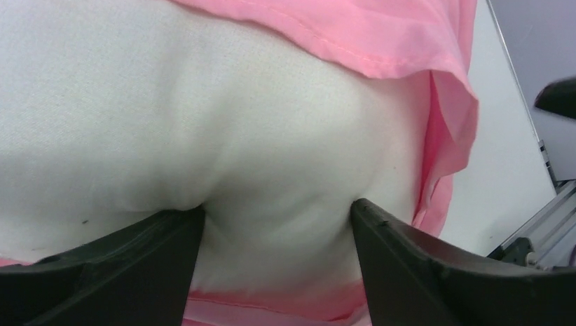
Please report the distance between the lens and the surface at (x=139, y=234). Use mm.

93 millimeters.

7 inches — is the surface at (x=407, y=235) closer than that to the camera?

Yes.

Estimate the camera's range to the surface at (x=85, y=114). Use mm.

87 millimeters.

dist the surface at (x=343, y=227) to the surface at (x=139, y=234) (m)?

0.082 meters.

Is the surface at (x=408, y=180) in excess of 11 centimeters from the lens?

Yes.

